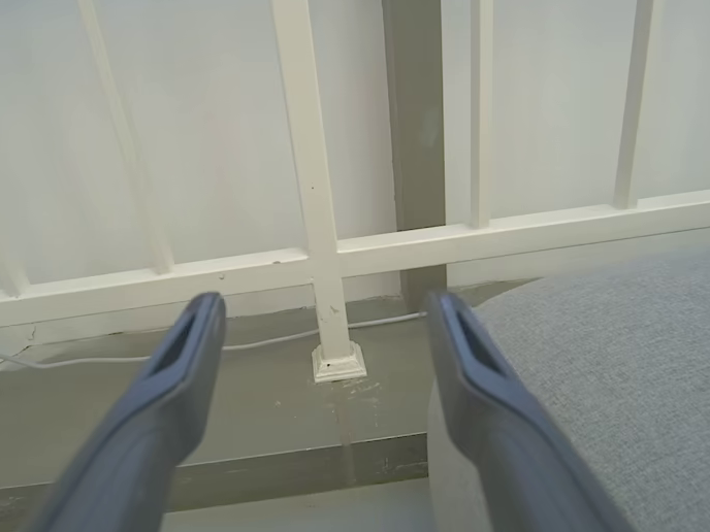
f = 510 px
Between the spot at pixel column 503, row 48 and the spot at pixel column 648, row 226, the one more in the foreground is the spot at pixel column 648, row 226.
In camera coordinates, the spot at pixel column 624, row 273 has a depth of 35.2 cm.
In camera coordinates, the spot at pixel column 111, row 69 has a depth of 51.3 cm.
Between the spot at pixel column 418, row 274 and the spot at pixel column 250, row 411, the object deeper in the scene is the spot at pixel column 418, row 274.
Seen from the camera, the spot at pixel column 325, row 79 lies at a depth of 79.5 cm.
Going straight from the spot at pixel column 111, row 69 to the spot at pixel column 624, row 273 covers 51.2 cm.
